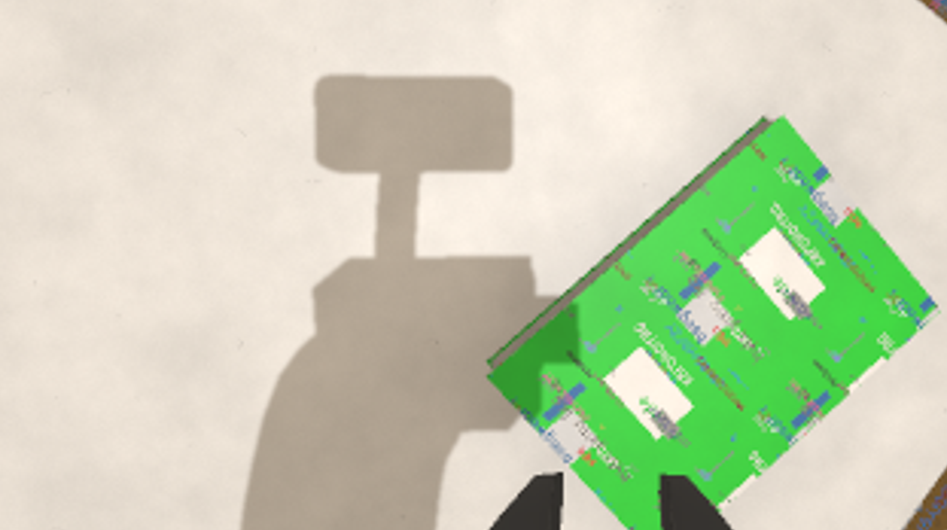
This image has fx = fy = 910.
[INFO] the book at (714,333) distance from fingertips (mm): 281
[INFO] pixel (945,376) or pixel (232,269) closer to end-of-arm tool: pixel (232,269)
